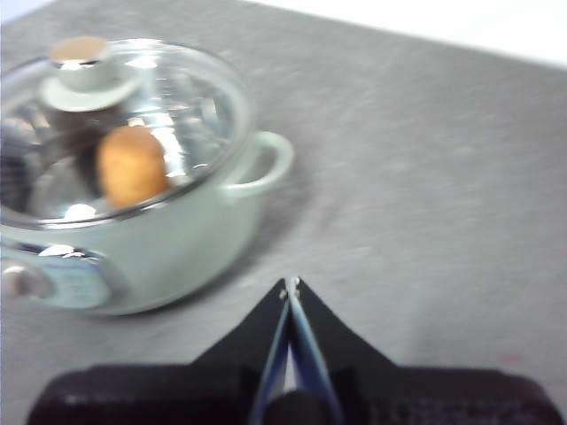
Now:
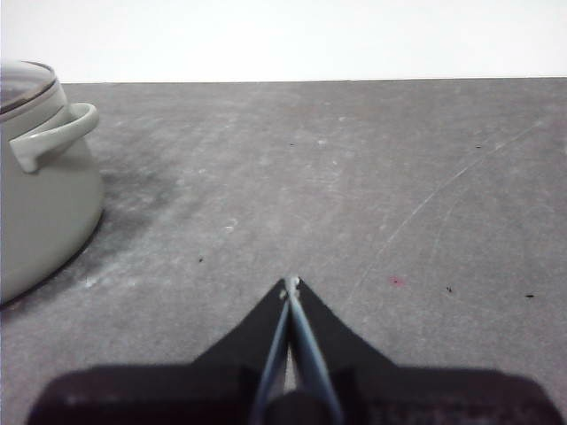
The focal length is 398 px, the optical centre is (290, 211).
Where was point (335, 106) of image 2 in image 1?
[484, 94]
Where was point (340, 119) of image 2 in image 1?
[489, 117]
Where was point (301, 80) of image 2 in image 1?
[449, 39]
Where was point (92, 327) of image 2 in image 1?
hidden
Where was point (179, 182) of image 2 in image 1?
[321, 176]
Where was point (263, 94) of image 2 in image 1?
[405, 55]
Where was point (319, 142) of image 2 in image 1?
[462, 150]
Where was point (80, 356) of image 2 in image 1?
hidden
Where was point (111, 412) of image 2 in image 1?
on the gripper
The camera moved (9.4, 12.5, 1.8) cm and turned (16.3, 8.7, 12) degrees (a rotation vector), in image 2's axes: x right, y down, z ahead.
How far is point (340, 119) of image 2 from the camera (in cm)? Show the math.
Match in image 1: (489, 117)
Lens distortion: small
Without the rotation = (489, 117) rotated by (-16.3, -8.7, -12) degrees = (403, 204)
Parallax in y = 204 − 119 = 85 px
Pixels from centre = 204 − 211 = -7 px
Depth = (focal length × move down − pixels from centre × move ahead) ÷ parallax = (398 × 12.5 − (-7) × 1.8) ÷ 85 = (4975 − (-12.6)) ÷ 85 = 4987.6 ÷ 85 = 58.7 cm
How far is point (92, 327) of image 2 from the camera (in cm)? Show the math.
Match in image 1: hidden, so can't triangulate
Estimated depth ≈ 28.0 cm
